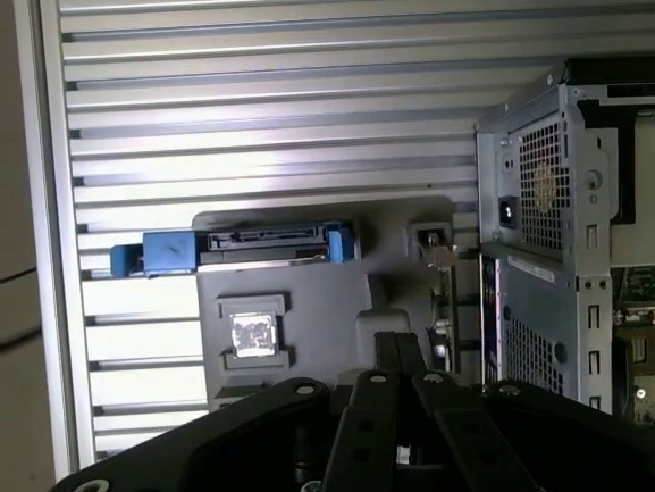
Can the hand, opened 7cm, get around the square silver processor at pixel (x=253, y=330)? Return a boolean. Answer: True
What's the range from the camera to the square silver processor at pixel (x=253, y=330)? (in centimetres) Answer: 36.2cm
